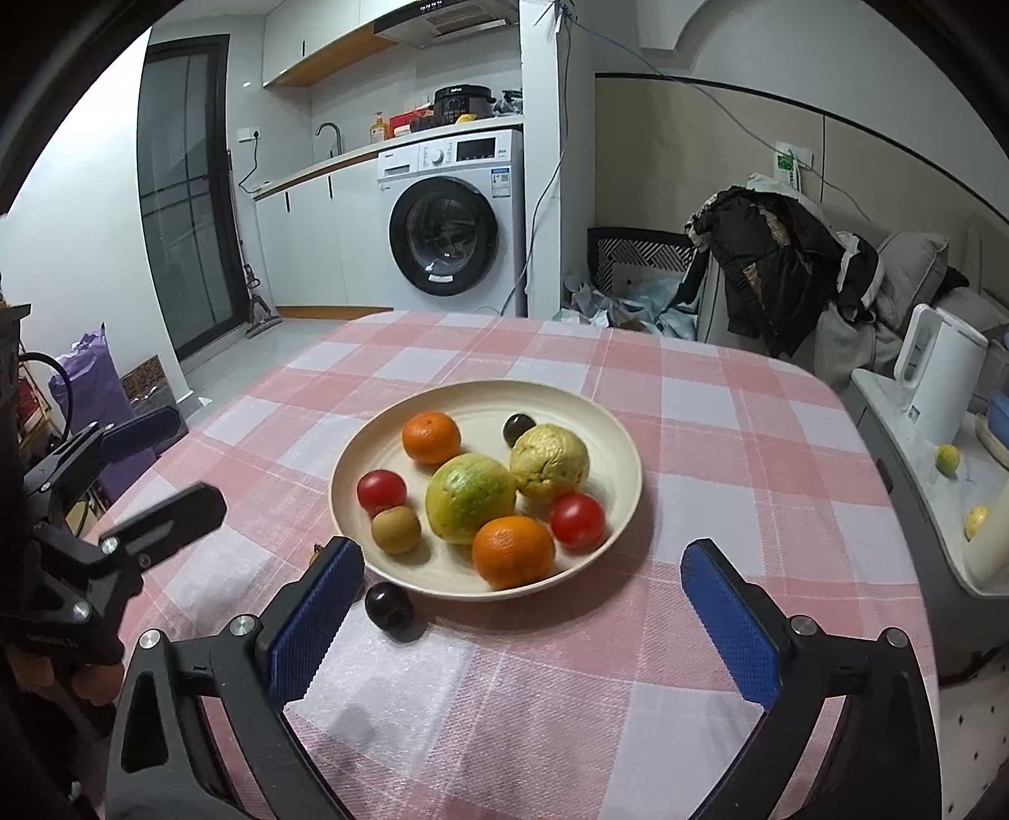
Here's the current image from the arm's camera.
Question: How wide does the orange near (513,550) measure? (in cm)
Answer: 4.3 cm

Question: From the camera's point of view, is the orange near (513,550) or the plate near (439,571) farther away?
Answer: the plate

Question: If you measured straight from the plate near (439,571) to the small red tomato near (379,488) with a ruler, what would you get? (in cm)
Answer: 6.6 cm

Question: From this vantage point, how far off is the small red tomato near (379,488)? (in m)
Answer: 0.236 m

